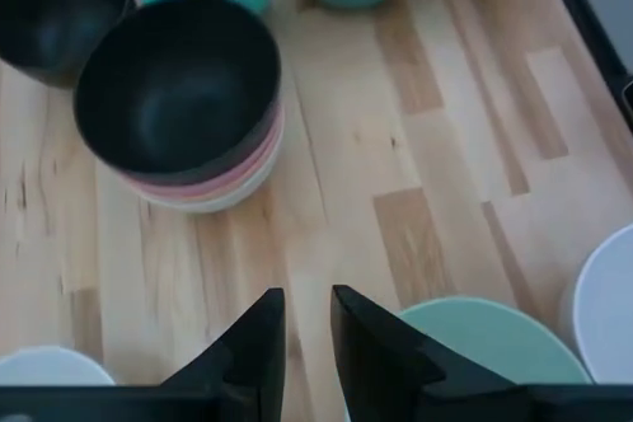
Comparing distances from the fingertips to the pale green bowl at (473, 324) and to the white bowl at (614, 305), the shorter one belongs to the pale green bowl.
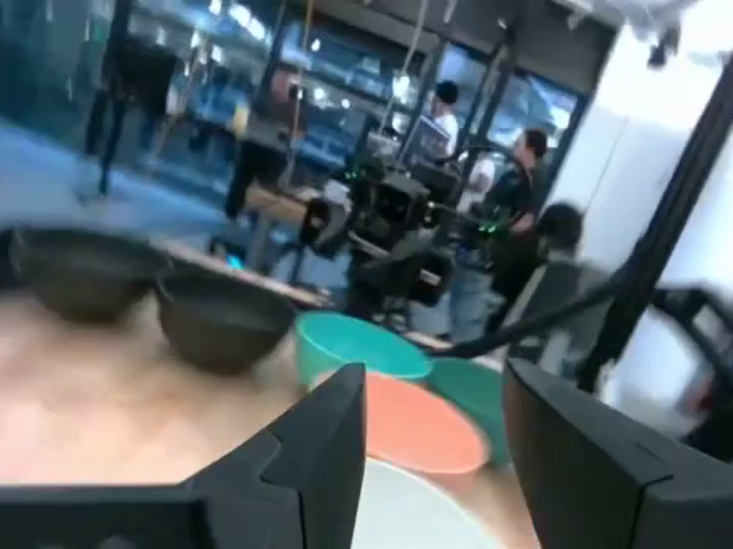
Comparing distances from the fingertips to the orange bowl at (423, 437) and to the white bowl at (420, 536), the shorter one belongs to the white bowl.
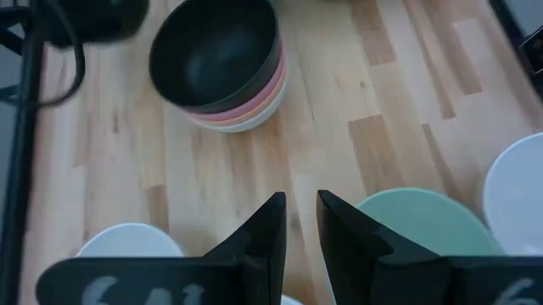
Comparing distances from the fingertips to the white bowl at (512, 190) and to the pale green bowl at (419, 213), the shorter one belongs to the pale green bowl.
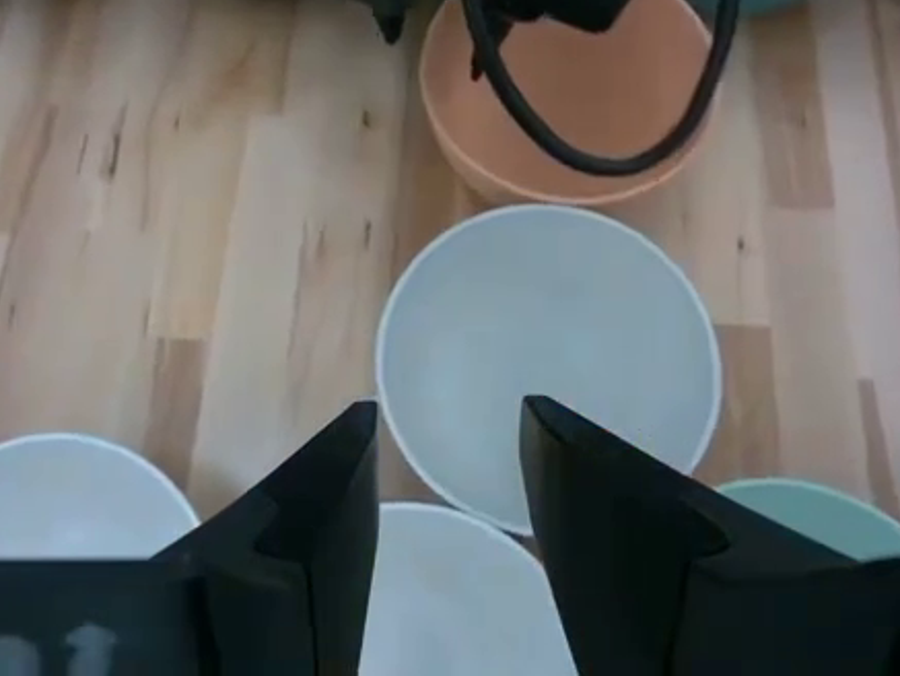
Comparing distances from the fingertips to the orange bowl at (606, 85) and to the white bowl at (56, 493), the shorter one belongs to the white bowl.
